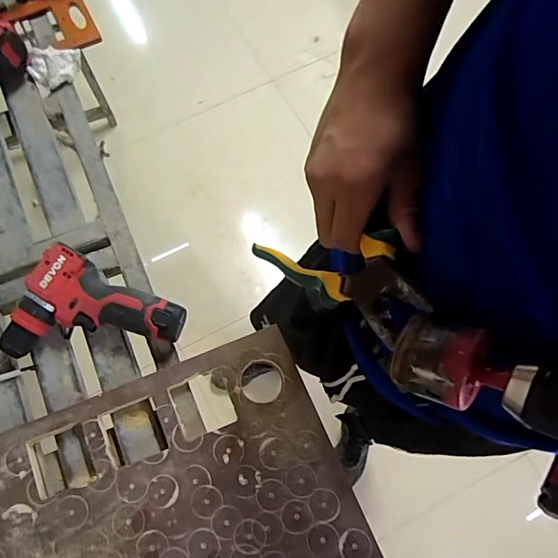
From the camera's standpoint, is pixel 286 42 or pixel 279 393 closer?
pixel 279 393

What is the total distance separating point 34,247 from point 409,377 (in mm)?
509

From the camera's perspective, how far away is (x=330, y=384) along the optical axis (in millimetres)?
532

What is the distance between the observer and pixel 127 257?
0.566 m

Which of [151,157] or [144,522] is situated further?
[151,157]

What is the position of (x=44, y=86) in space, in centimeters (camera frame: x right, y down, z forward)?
(-34.8, -28.1, 64.6)

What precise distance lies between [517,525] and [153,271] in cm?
134.2

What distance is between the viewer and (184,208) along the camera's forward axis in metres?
1.559

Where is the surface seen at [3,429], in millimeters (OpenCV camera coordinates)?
(-327, 178, 461)

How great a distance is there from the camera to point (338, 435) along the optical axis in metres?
1.232

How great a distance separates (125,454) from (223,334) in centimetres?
92.0

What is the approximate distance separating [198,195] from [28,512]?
128.8cm

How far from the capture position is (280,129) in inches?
66.72

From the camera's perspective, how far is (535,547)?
1267 mm

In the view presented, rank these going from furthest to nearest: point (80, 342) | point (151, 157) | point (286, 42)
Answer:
1. point (286, 42)
2. point (151, 157)
3. point (80, 342)

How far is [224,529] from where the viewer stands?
0.438 meters

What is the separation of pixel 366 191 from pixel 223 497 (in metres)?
0.351

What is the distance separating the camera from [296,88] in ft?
5.827

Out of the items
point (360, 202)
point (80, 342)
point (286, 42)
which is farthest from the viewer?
point (286, 42)

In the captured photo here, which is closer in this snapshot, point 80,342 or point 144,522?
point 144,522

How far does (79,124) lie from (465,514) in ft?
4.408

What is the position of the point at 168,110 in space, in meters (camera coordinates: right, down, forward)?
(-0.415, -0.610, 1.663)

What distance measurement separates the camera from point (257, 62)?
1785 mm
